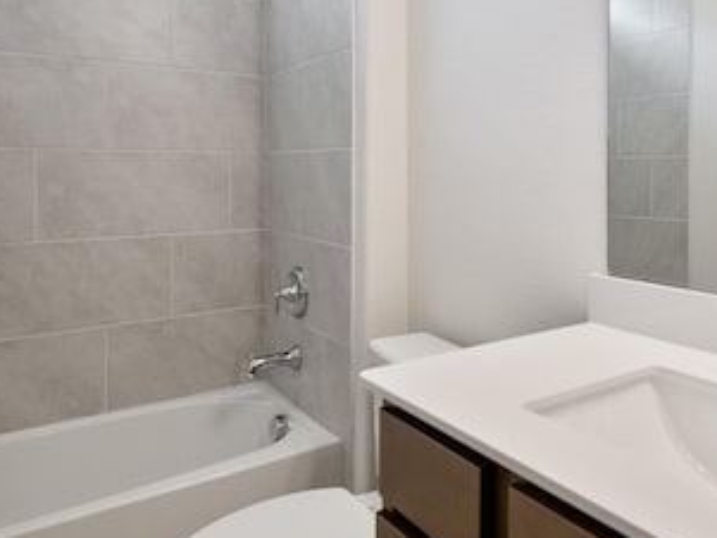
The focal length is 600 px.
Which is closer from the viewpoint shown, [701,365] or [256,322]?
[701,365]

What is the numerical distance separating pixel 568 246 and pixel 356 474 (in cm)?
98

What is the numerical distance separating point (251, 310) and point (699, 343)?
188 centimetres

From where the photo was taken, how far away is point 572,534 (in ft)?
1.94

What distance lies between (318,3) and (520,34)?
87cm

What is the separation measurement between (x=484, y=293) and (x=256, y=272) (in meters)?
1.27

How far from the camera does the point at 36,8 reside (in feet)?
7.08

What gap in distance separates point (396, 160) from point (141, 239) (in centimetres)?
107

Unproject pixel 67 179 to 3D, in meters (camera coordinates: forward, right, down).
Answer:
(2.26, -0.95, -0.33)

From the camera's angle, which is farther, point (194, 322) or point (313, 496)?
point (194, 322)

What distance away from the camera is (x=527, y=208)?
53.7 inches

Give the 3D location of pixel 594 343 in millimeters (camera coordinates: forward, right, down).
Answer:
(1050, 434, 135)

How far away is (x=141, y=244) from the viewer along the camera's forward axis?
2.37 meters

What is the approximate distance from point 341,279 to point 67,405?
43.1 inches

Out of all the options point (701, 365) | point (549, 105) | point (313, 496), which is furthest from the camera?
point (313, 496)

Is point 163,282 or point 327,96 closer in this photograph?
point 327,96

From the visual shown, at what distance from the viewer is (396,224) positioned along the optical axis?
5.97 feet

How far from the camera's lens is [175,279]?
244cm

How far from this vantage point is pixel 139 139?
232 cm

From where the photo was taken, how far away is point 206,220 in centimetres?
246

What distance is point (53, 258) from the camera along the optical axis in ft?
7.49

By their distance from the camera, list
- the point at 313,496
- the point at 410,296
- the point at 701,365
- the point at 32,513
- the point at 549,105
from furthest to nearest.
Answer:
the point at 32,513 → the point at 410,296 → the point at 313,496 → the point at 549,105 → the point at 701,365

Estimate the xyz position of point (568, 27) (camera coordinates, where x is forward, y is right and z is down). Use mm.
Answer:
(1194, 458, -530)
